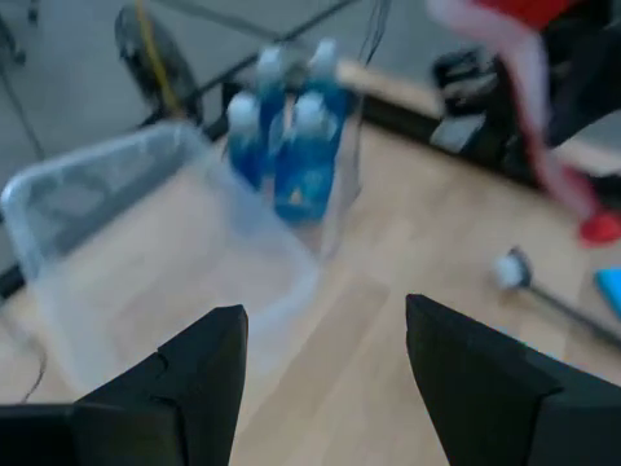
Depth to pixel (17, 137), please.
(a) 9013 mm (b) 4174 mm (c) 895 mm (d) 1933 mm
(d)
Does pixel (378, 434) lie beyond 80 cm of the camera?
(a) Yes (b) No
(b)
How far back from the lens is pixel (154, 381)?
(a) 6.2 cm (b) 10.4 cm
(a)
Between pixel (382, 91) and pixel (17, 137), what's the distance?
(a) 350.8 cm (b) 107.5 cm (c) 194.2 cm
(c)
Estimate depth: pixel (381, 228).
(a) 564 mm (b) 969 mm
(a)
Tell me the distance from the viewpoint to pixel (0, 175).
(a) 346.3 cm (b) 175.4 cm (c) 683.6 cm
(b)
